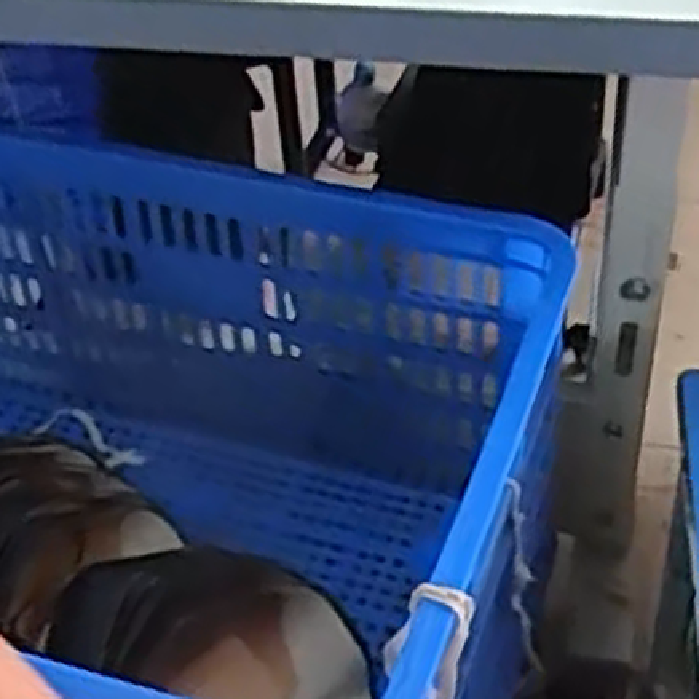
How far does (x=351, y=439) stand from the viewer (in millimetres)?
1021

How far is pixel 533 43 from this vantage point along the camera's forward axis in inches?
27.03

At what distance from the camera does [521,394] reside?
689 millimetres

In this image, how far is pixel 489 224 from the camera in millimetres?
812

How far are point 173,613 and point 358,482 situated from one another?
249mm

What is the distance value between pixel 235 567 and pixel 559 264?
317mm

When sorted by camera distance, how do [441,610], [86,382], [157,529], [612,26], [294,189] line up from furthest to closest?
[86,382] → [157,529] → [294,189] → [612,26] → [441,610]

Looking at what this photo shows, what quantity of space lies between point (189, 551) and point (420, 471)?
20.8 cm

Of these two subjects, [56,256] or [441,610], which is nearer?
[441,610]

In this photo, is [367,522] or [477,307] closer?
[477,307]

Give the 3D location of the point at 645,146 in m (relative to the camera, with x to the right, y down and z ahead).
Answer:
(0.210, -0.144, 0.853)

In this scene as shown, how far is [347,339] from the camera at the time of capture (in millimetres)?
937

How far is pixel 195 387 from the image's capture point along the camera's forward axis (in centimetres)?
105.9

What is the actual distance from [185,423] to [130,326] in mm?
107

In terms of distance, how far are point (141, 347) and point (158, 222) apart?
154 millimetres

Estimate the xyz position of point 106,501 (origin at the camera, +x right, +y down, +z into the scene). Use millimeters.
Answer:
(-187, 117, 955)

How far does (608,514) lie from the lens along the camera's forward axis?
1103 mm

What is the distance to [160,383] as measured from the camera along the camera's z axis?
1.069 metres

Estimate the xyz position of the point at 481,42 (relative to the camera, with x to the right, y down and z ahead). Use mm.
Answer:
(76, -177, 696)

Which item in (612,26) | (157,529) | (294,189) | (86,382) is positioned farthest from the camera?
(86,382)

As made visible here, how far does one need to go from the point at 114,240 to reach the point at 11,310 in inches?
6.97

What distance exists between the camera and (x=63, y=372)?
1.103 m

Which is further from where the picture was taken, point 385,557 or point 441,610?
point 385,557
